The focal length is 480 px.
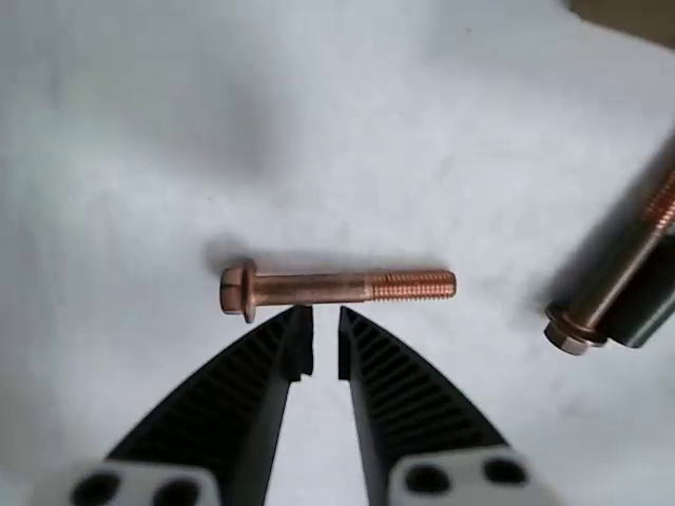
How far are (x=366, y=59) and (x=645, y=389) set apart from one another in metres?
0.166

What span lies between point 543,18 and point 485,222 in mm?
60

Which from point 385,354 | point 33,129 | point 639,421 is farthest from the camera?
point 639,421

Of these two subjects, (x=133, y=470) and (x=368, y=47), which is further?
(x=368, y=47)

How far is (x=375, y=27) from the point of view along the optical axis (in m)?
0.129

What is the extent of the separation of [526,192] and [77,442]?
0.707ft

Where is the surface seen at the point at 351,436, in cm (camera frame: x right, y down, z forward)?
(0.6, 8.0, 20.7)

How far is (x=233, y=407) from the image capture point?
0.313 ft

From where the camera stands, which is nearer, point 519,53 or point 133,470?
point 133,470

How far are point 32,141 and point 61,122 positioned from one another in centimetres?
1.3

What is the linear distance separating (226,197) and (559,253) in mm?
112

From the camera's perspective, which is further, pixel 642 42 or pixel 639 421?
pixel 639 421

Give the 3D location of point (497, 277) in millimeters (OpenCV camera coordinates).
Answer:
(55, 9, 165)

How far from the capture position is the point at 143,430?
88 millimetres

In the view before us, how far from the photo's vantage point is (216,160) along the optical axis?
0.150 metres

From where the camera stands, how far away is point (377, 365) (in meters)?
0.111

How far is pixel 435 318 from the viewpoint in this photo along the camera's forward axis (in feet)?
0.572

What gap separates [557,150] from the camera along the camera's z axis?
0.143 meters

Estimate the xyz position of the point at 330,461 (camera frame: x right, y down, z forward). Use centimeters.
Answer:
(-0.3, 9.4, 21.5)

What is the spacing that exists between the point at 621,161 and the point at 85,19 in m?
0.159

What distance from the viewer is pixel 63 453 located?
0.724 ft

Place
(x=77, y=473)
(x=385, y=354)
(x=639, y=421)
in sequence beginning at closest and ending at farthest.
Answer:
(x=77, y=473)
(x=385, y=354)
(x=639, y=421)

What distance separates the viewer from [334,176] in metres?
0.150
